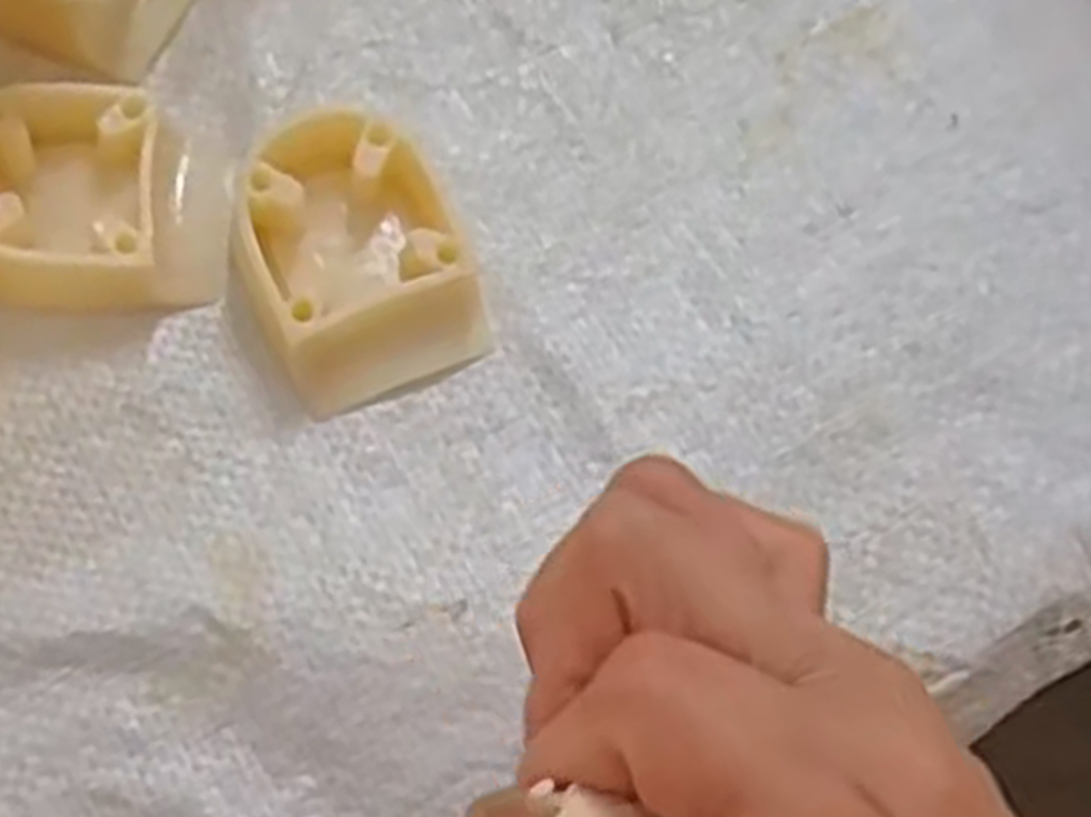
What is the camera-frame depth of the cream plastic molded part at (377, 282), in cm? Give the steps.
Edges: (297, 118), (405, 387)
Actual size parallel to the image plane ≈ 6.3 cm
Apparent size = √((405 − 297)² + (387 − 118)²) = 290 px
Focal length ≈ 1390 px
Distance from the camera = focal length × actual size / apparent size = 1390 × 6.3 / 290 = 30.2 cm
